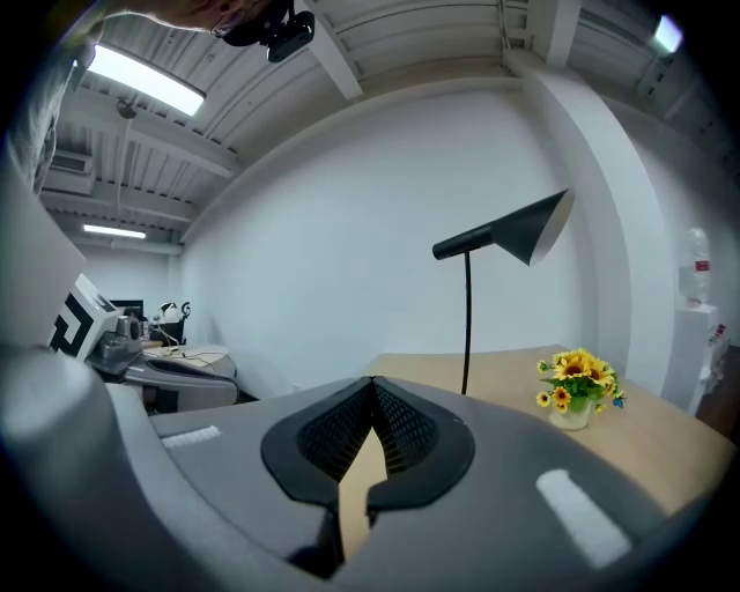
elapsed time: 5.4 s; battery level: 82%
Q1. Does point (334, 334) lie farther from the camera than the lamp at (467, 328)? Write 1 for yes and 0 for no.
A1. 1

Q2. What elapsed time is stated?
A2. The stated elapsed time is 5.4 s.

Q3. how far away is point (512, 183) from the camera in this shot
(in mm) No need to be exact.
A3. 694 mm

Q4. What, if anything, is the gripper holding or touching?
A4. The gripper does not appear to be holding anything.

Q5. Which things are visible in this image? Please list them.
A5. Visible are a gripper, a black lamp, a pot of yellow flowers, a wooden table, a water dispenser, ceiling lights, and part of a person.

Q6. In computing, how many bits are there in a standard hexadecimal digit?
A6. Four bits.

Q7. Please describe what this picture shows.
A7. The picture is a wide-angle view past a grey gripper with black, textured fingers, towards a wooden table bearing a black lamp and a pot of yellow flowers in a white-walled room.

